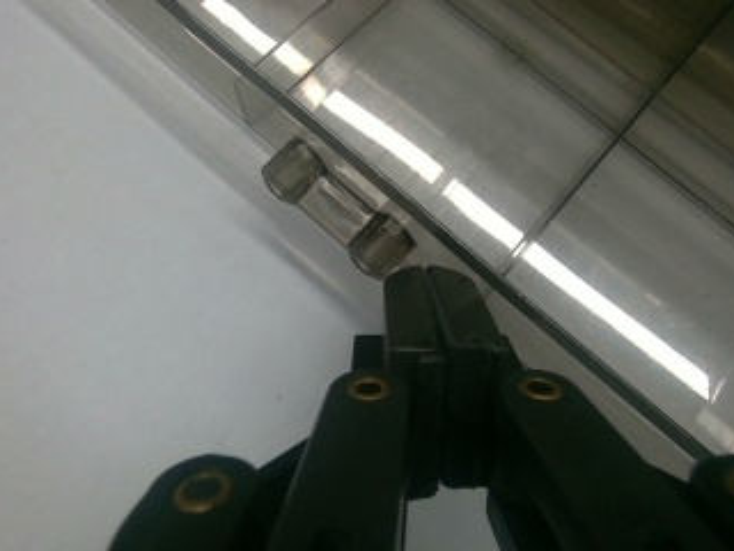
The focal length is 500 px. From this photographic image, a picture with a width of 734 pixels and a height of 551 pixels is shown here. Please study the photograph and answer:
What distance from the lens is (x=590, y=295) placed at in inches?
4.79

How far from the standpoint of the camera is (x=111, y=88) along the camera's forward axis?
4.96 inches

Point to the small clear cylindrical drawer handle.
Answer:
[336,207]

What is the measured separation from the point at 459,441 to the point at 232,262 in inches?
2.73

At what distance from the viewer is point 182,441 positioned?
106mm

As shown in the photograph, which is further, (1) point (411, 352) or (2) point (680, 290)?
(2) point (680, 290)

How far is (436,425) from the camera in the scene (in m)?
0.070

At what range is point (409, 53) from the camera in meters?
0.136

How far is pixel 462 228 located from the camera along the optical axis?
0.122m

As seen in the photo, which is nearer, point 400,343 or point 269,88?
point 400,343

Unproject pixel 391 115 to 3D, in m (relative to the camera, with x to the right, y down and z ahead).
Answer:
(0.006, -0.042, 0.130)

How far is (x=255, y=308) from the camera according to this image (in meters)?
0.115

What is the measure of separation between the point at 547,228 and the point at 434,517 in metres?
0.073

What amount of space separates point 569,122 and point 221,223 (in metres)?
0.095

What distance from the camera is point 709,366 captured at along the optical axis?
0.119 meters

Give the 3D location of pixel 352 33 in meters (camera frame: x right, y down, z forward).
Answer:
(-0.004, -0.066, 0.136)

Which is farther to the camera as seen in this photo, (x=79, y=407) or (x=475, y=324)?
(x=79, y=407)
